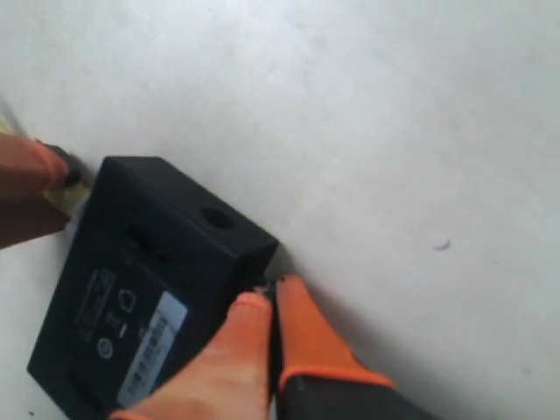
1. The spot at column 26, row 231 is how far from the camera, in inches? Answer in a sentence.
From the lens, the spot at column 26, row 231 is about 5 in away.
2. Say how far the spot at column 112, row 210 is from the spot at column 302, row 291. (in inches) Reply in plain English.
Straight-line distance, the spot at column 112, row 210 to the spot at column 302, row 291: 2 in.
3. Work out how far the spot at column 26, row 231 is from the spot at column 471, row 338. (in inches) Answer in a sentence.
The spot at column 26, row 231 and the spot at column 471, row 338 sit about 5 in from each other.
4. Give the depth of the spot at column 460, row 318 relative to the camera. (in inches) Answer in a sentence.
The scene depth at the spot at column 460, row 318 is 4 in.
